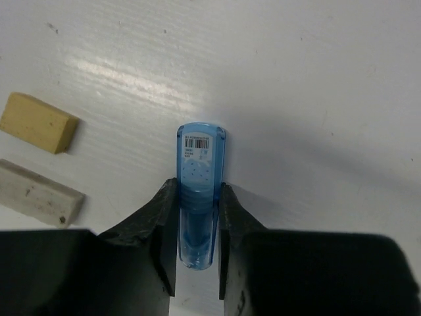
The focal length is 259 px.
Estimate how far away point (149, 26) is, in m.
0.139
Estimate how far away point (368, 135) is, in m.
0.149
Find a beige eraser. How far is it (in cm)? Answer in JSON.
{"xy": [37, 123], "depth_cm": 13.4}
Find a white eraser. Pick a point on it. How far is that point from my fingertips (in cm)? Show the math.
Where the fingertips would meet: at (199, 189), depth ~ 14.9 cm
White eraser: at (40, 193), depth ~ 14.1 cm
Ahead = object depth - fingertip depth = 14.1 - 14.9 = -0.8 cm
Right of the fingertips ~ -8.8 cm
Down from the fingertips ~ 0.2 cm
Total distance = sqrt(ahead**2 + right**2 + down**2) = sqrt((-0.8)**2 + (-8.8)**2 + 0.2**2) = 8.8 cm
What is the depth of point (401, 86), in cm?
14.6
